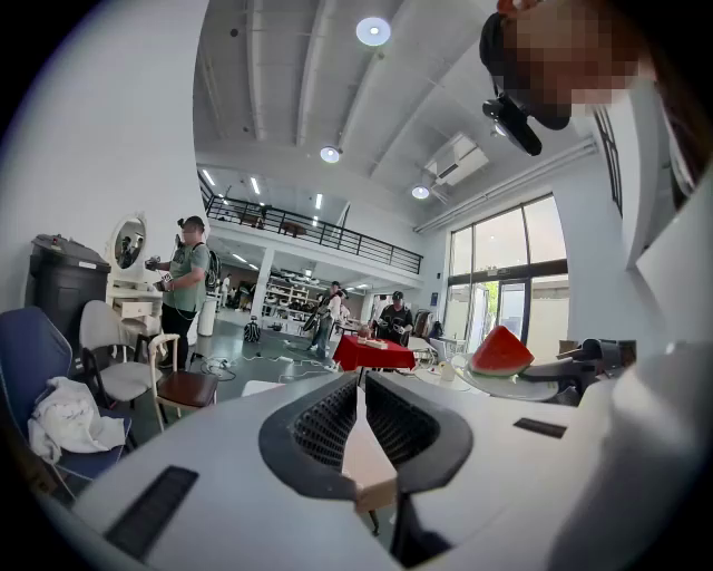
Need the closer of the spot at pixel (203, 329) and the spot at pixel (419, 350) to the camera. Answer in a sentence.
Comparing how far the spot at pixel (203, 329) and the spot at pixel (419, 350) are from the camera, the nearer is the spot at pixel (203, 329).

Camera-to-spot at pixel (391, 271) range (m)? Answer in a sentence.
The spot at pixel (391, 271) lies at roughly 5.68 m from the camera.

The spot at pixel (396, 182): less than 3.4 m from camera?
no

